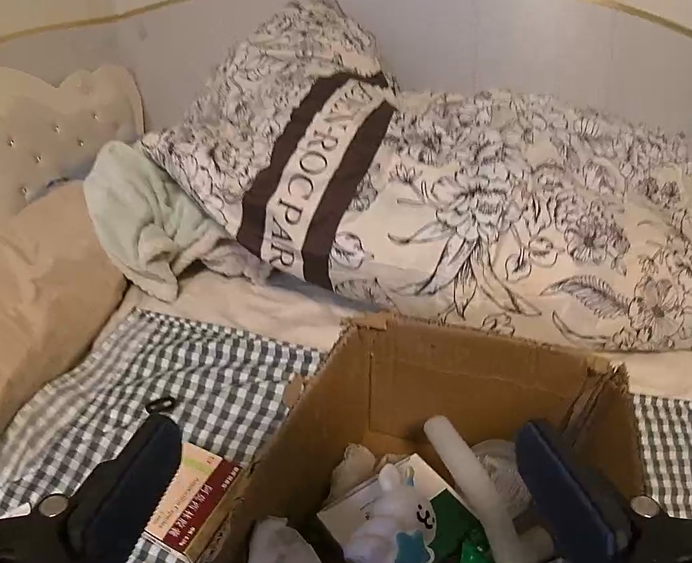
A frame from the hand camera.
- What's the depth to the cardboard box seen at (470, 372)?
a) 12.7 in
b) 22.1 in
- a) 12.7 in
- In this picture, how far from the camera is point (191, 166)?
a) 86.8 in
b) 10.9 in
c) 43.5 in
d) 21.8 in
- d) 21.8 in
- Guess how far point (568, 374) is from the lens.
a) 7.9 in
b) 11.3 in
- b) 11.3 in
